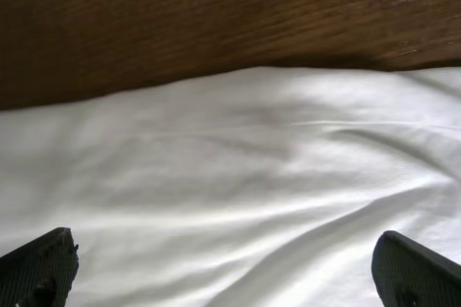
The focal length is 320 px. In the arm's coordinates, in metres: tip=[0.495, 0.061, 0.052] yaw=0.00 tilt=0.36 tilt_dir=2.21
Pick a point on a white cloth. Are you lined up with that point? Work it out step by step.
White cloth: pixel (229, 182)
Spot straight below the gripper: (251, 187)
Gap right in the image ≈ -0.011 m
Gap up in the image ≈ 0.001 m
Image right, in the arm's axes = (cos(yaw), sin(yaw)) = (cos(0.00), sin(0.00)) = (1.000, 0.000)
Image up, in the arm's axes = (-sin(yaw), cos(yaw)) = (0.000, 1.000)
Move = gap right × image right + gap up × image up = -0.011 × (1.000, 0.000) + 0.001 × (0.000, 1.000) = (-0.011, 0.001) m
Goal = tip + move = (0.495, 0.061) + (-0.011, 0.001) = (0.484, 0.062) m
Length of the move = √((-0.011)² + 0.001²) = 0.011 m
Lined up (within 0.02 m)? 0.011 < 0.02, so yes
